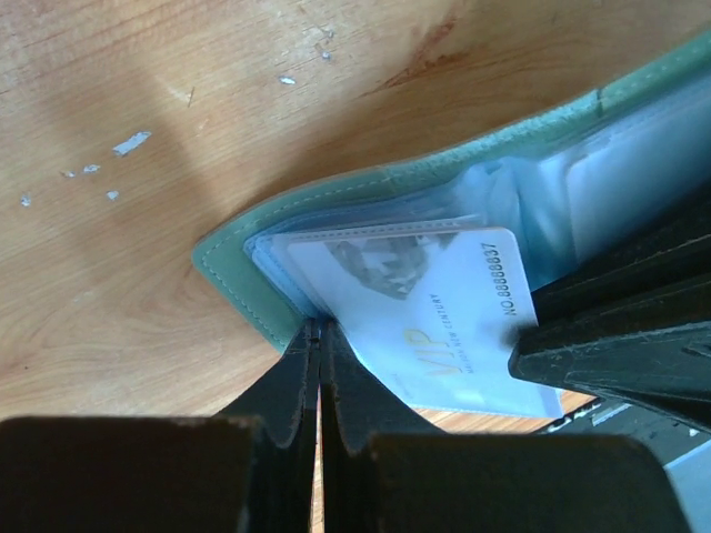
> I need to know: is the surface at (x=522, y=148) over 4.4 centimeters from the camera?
Yes.
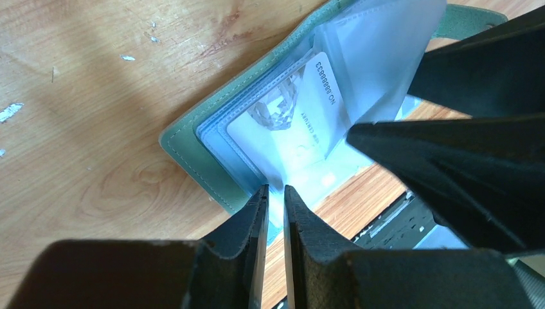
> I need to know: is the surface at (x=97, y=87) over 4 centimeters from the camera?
Yes.
